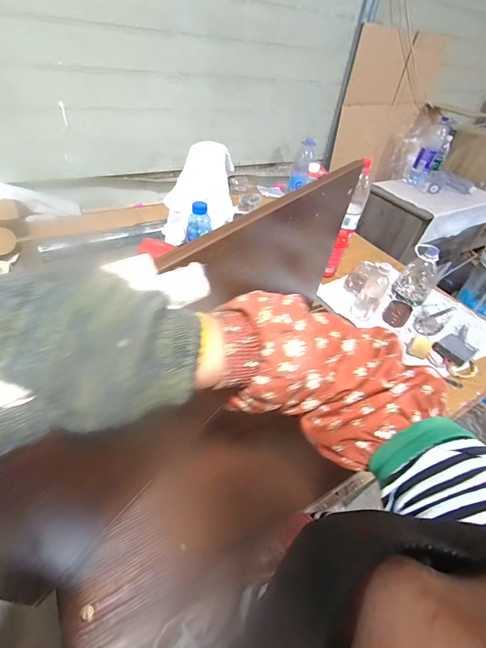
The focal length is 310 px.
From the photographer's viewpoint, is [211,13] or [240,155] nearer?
[211,13]

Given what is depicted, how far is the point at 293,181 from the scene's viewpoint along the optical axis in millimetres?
1409

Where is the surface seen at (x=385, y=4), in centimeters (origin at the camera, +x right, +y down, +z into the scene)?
(60.6, -135.3, 130.0)

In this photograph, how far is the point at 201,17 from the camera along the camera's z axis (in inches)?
38.43

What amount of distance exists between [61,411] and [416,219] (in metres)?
1.645

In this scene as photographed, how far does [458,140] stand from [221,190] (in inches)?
82.55

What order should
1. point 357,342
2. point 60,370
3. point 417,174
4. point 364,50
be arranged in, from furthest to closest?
point 417,174
point 364,50
point 357,342
point 60,370

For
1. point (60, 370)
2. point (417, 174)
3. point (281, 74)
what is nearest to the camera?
point (60, 370)

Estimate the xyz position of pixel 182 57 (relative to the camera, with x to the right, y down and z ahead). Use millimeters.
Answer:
(-207, -909, 1045)

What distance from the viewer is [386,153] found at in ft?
5.608

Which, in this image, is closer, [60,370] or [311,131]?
[60,370]

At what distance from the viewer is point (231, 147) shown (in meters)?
1.313

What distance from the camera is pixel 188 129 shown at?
121.3 cm

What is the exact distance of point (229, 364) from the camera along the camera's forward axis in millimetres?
208

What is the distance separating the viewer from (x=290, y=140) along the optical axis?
4.664 ft

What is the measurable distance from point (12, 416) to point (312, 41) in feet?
5.526

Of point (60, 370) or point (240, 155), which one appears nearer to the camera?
point (60, 370)

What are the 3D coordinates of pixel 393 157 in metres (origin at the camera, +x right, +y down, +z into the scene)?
(0.862, -0.952, 1.752)

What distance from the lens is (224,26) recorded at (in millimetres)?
1014

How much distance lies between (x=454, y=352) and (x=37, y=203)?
1.312 metres

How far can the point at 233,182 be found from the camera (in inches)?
52.94

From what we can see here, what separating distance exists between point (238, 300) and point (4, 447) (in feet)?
0.539

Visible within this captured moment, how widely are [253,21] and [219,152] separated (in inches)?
22.77
